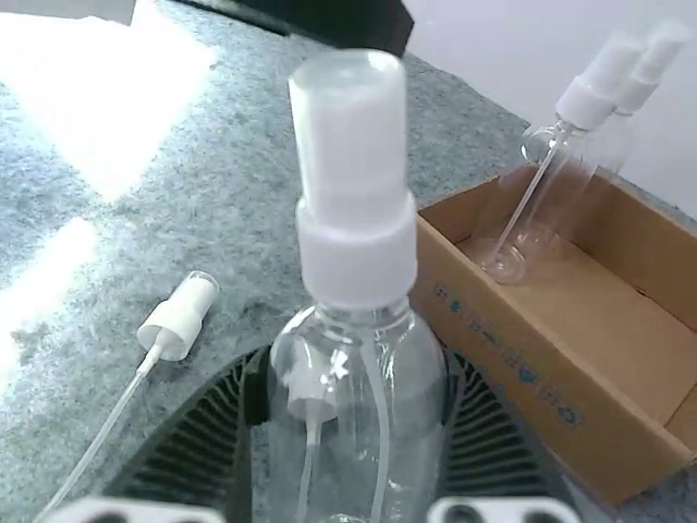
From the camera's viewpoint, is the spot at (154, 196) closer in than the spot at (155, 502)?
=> No
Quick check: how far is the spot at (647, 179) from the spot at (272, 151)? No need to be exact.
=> 348 millimeters
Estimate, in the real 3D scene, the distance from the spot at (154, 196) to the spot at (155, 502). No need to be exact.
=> 258 millimeters
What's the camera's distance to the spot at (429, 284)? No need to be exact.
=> 259 millimeters
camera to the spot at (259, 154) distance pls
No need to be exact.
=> 352 millimeters
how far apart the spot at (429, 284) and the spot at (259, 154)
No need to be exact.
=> 168 millimeters
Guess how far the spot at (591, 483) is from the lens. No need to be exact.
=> 224 millimeters
